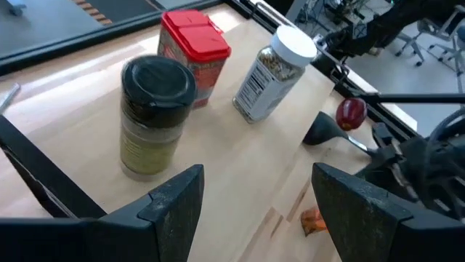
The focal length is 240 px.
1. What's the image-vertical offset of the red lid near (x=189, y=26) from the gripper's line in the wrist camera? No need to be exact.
Jog 7 cm up.
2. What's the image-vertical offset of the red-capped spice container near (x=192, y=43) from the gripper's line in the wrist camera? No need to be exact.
Jog 6 cm up.
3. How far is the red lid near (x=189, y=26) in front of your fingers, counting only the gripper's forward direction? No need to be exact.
About 14 cm.
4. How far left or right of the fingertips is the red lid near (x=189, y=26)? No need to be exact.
5 cm left or so.
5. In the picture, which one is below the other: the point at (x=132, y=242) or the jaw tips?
The point at (x=132, y=242) appears below the jaw tips in the picture.
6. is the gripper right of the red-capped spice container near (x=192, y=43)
Yes.
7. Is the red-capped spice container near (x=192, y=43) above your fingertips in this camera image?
Yes.
